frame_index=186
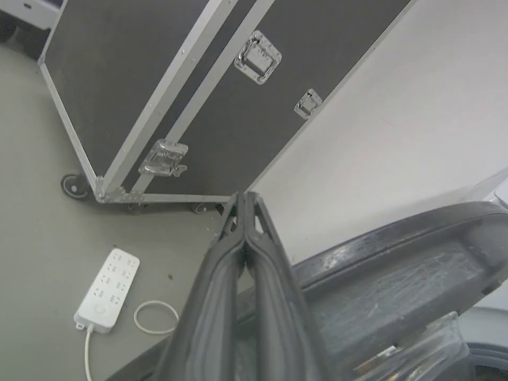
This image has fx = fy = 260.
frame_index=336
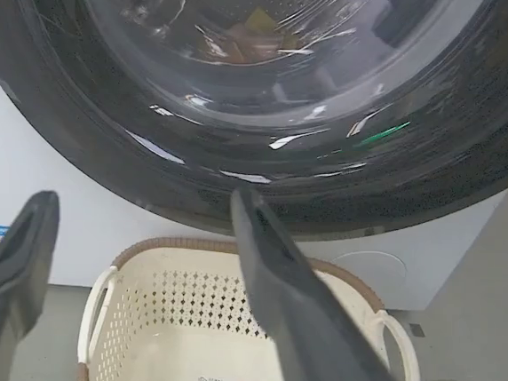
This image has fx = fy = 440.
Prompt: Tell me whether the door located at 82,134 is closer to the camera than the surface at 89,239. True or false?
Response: true

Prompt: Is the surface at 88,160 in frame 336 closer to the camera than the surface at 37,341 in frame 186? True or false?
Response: true

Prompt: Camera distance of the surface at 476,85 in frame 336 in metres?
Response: 0.392

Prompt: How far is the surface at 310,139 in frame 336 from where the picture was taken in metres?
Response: 0.421

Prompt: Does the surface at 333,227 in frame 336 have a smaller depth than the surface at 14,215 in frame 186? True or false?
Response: true

